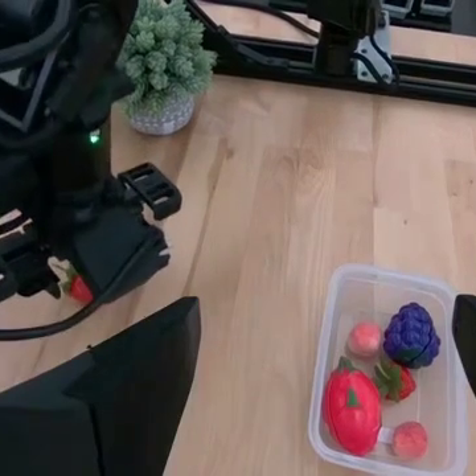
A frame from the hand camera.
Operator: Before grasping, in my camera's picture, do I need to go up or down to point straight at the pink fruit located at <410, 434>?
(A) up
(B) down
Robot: (B) down
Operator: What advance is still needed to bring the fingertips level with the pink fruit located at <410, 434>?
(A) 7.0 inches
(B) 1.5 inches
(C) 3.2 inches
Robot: (A) 7.0 inches
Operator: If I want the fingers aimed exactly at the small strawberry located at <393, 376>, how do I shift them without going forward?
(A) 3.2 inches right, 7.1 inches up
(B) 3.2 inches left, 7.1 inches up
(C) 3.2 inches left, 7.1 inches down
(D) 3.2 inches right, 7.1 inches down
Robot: (D) 3.2 inches right, 7.1 inches down
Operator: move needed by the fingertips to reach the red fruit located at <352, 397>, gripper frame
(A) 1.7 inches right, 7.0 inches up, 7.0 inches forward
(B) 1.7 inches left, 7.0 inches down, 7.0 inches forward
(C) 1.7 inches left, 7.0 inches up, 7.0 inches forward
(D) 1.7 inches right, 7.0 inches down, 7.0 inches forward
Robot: (D) 1.7 inches right, 7.0 inches down, 7.0 inches forward
